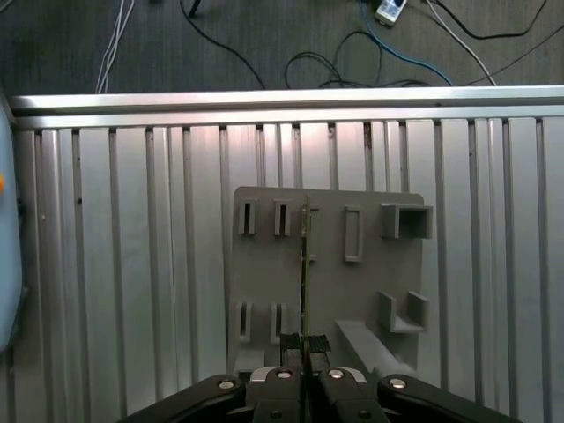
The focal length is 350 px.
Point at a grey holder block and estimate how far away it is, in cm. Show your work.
Location: (414, 323)
Opposite edges: (378, 311), (426, 311)
Apparent size = 426 − 378 = 48 px
Real size ≈ 4.8 cm
Depth = focal length × real size / apparent size = 350 × 4.8 / 48 = 35.0 cm
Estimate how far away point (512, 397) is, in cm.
39.2
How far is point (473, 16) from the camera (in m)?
1.248
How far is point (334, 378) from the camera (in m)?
0.108
